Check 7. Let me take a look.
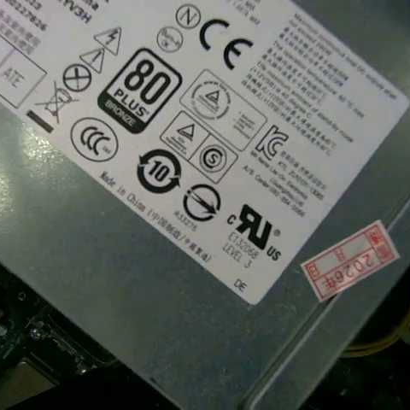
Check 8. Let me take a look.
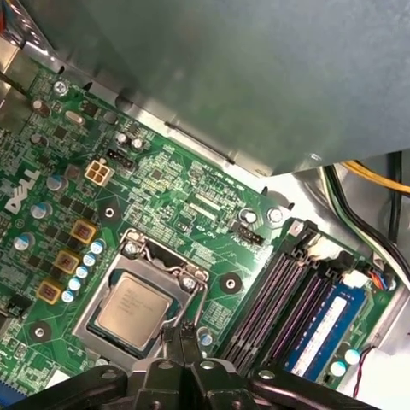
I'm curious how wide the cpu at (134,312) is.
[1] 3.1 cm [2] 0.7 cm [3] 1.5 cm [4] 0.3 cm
1
